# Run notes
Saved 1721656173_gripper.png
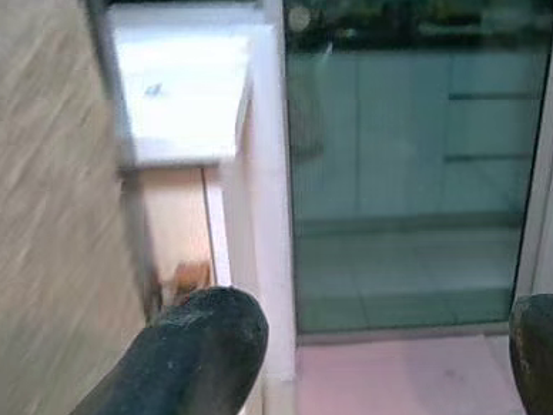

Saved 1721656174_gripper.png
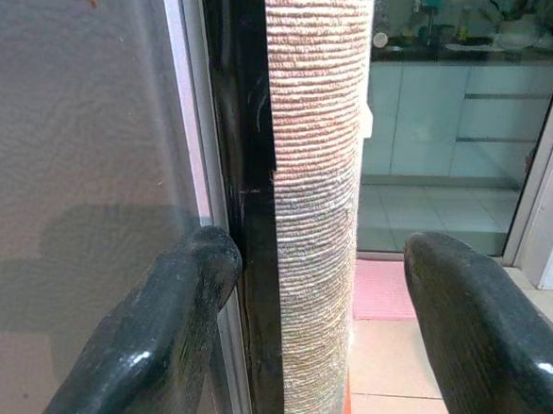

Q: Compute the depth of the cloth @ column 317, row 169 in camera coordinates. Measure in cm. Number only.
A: 9.3
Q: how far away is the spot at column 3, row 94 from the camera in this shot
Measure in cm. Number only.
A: 9.2
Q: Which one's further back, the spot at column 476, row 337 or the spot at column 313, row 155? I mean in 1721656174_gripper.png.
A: spot at column 313, row 155
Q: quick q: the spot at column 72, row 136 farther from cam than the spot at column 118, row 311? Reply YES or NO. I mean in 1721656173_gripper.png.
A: NO
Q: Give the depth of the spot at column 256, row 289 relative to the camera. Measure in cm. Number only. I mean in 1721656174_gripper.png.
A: 10.4
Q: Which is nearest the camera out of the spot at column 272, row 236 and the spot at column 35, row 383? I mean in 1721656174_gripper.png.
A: spot at column 272, row 236
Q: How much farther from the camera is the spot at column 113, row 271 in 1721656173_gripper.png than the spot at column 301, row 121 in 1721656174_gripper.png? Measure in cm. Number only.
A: 28.8
